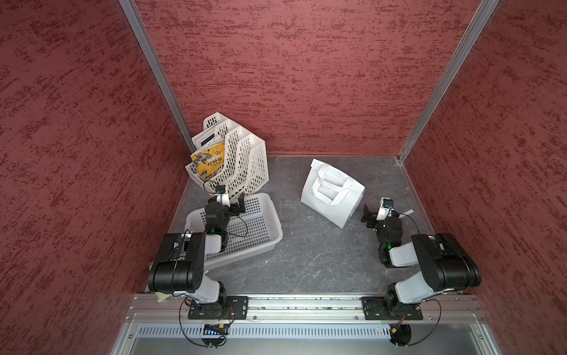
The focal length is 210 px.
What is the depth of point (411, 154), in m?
1.188
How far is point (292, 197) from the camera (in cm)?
105.8
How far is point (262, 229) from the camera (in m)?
0.930
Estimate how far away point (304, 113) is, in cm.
104.5
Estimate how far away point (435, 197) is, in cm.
100.8
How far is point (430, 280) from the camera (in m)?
0.483
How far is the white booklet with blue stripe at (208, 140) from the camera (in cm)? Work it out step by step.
Actual size ≈ 13.8 cm
Endpoints: (193, 146), (222, 135)
Size in the image = √((222 − 193)² + (146 − 135)²) = 31 px
Distance from the camera = focal length × actual size / size in the image = 210 × 13.8 / 31 = 93.5 cm
